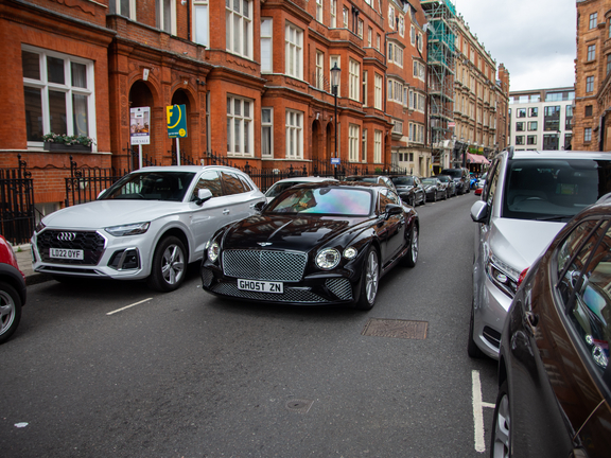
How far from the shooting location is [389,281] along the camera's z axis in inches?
300

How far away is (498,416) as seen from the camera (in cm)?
240

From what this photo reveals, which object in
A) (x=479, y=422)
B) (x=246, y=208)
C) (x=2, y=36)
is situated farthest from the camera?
(x=2, y=36)

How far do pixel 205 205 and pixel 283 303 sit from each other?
10.4ft

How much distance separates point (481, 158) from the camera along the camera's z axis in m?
75.1

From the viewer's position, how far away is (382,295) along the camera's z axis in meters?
6.73

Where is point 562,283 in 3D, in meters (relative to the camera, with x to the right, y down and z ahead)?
(1.15, 0.24, 2.17)

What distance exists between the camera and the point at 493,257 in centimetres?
403

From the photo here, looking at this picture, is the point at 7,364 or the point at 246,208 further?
the point at 246,208

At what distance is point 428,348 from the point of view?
467 cm

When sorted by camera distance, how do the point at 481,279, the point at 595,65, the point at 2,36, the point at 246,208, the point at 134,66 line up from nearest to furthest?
the point at 481,279 → the point at 246,208 → the point at 2,36 → the point at 134,66 → the point at 595,65

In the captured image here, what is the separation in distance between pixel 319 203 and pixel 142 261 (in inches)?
101

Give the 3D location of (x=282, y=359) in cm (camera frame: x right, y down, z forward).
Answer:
(-20, 117, 437)

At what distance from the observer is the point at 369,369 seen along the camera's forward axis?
4.16 meters

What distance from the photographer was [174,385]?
3.86 m

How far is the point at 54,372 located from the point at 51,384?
0.82ft

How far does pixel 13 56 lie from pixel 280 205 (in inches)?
346

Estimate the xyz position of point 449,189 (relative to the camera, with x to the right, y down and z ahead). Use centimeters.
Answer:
(977, -271, 3299)

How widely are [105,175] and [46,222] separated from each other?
25.2 feet

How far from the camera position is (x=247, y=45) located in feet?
68.8

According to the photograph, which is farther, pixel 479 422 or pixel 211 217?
pixel 211 217

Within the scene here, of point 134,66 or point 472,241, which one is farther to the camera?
point 134,66

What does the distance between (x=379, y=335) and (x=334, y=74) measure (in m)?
19.7
